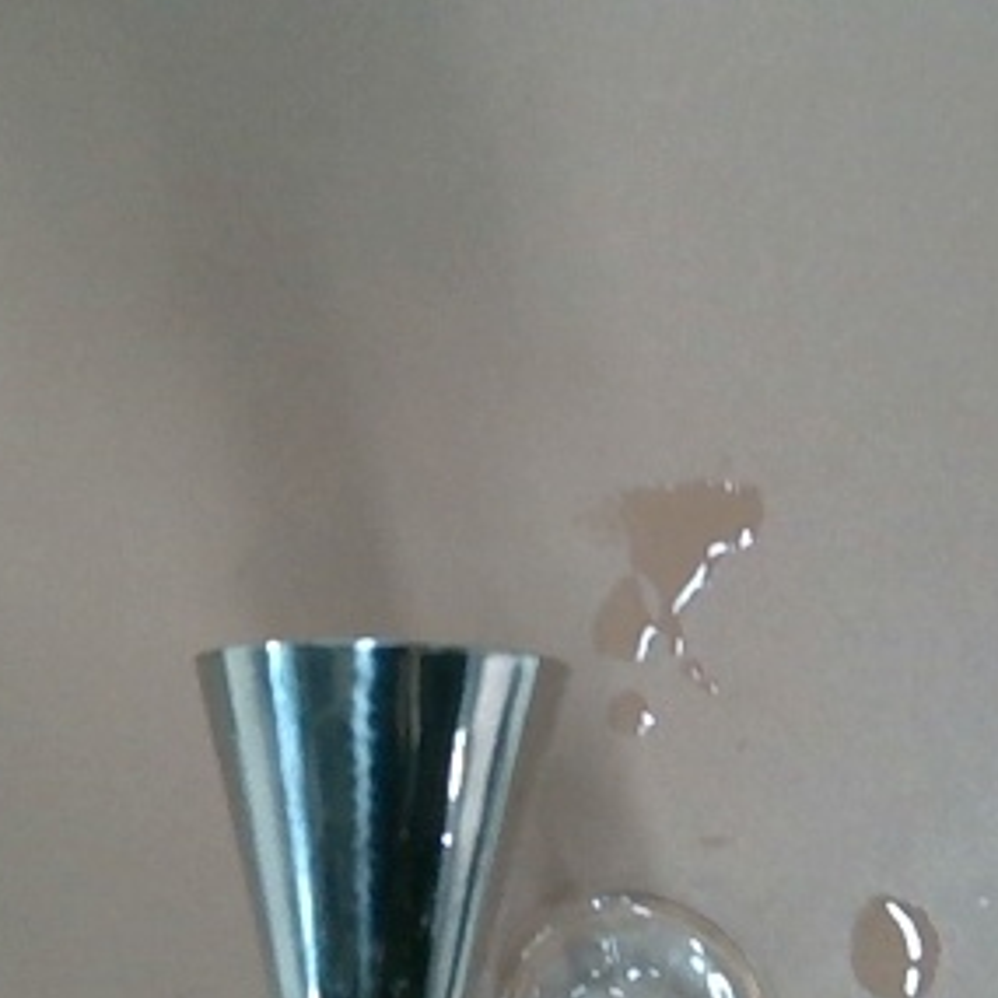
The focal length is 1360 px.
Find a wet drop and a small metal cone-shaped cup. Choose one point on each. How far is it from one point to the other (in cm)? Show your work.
Wet drop: pixel (891, 943), depth ≈ 33.6 cm
Small metal cone-shaped cup: pixel (369, 754), depth ≈ 13.3 cm
Difference across the image ≈ 13.3 cm
Depth difference = 33.6 - 13.3 = 20.3 cm
Total distance = sqrt(difference across the image^2 + depth difference^2) = sqrt(13.3^2 + 20.3^2) = 24.3 cm
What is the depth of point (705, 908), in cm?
34.2
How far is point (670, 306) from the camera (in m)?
0.318
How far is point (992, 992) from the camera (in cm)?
33.5
